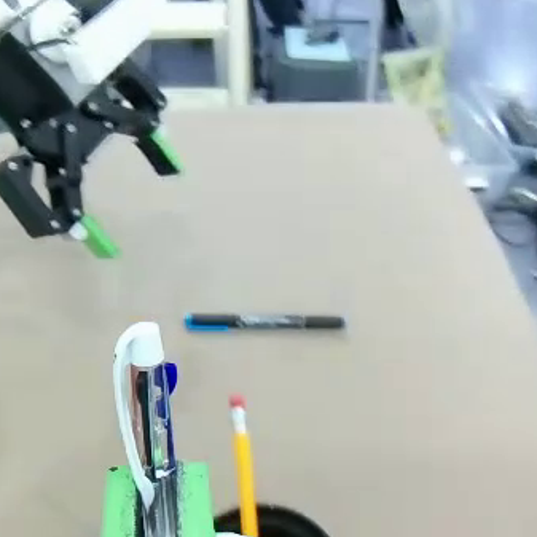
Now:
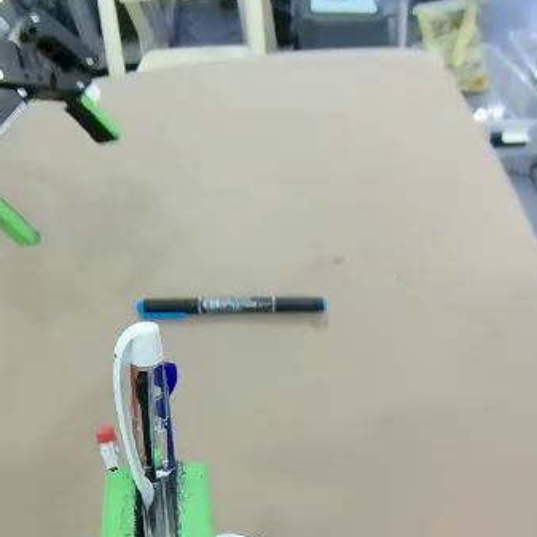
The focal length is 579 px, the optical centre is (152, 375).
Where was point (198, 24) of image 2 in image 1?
[169, 65]
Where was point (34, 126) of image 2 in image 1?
hidden
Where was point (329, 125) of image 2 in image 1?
[336, 171]
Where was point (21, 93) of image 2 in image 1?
[107, 124]
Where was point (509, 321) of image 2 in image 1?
[492, 338]
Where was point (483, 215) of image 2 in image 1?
[468, 253]
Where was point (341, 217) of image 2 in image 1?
[352, 251]
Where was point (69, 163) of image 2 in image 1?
[105, 191]
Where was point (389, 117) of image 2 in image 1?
[387, 166]
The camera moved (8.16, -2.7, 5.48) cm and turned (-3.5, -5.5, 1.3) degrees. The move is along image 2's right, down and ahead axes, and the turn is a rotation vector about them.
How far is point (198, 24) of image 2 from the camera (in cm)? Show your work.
Same point in image 1: (169, 65)
Lens distortion: too large to triangulate
Depth ≈ 217.2 cm
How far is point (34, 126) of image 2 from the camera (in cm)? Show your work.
Same point in image 1: hidden, so can't triangulate
Depth ≈ 57.9 cm
